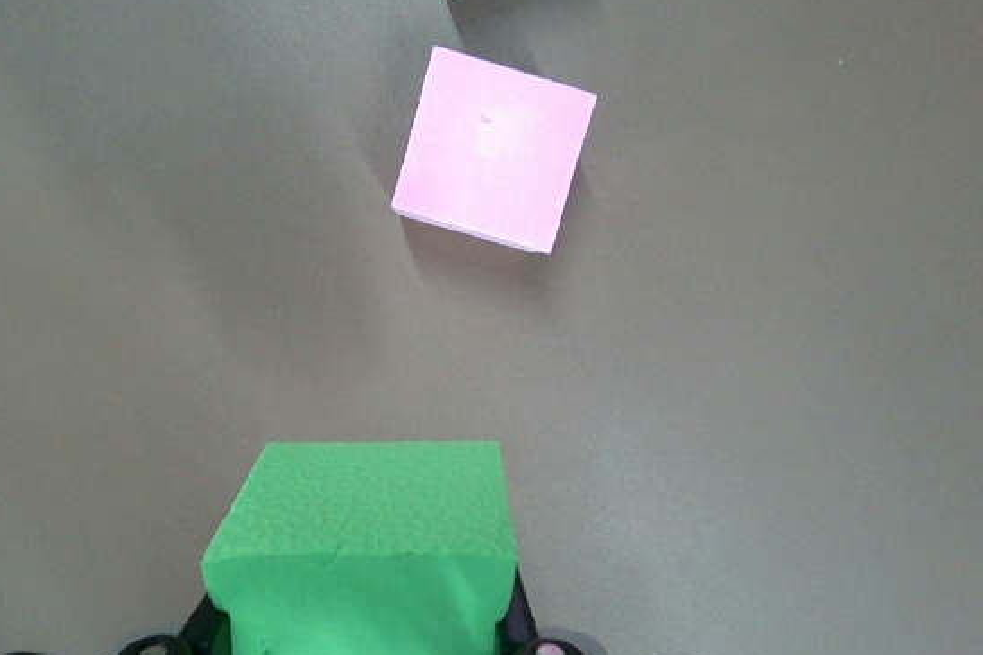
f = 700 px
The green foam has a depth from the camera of 125 millimeters.
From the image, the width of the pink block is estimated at 60 millimeters.
